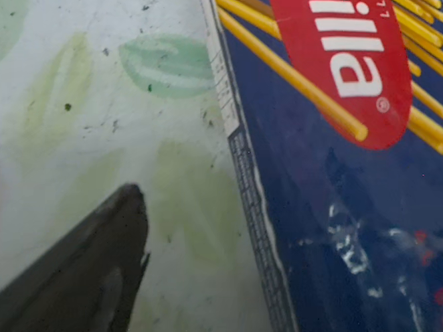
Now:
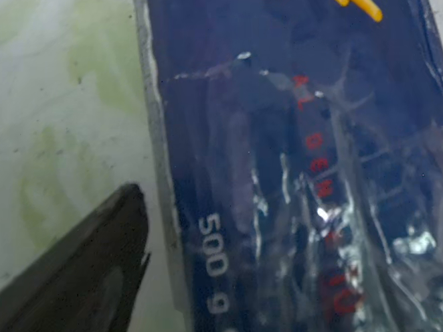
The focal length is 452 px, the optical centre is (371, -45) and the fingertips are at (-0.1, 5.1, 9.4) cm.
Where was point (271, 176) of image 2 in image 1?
out of view
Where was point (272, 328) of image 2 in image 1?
out of view
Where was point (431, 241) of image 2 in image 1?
out of view
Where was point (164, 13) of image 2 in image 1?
[280, 177]
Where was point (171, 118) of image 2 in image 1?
[298, 285]
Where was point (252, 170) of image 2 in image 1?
out of view
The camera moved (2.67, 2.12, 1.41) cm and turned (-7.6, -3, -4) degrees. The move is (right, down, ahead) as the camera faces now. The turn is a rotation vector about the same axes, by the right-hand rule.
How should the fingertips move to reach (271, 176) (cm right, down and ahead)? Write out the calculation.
In image 1: out of view, so can't triangulate
Depth ≈ 8.5 cm
Right of the camera ≈ -1.9 cm
Down from the camera ≈ 3.9 cm
Offset = (right, down, depth) - fingertips = (-1.9, 3.9, 8.5) - (-0.1, 5.1, 9.4) = (-1.8, -1.2, -0.9) cm
Between the fingers? maybe
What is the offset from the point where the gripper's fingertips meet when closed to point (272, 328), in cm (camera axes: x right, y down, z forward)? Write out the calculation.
In image 1: out of view, so can't triangulate
Depth ≈ 7.8 cm
Right of the camera ≈ -1.7 cm
Down from the camera ≈ 6.0 cm
Offset = (right, down, depth) - fingertips = (-1.7, 6.0, 7.8) - (-0.1, 5.1, 9.4) = (-1.6, 0.9, -1.6) cm
Between the fingers? yes
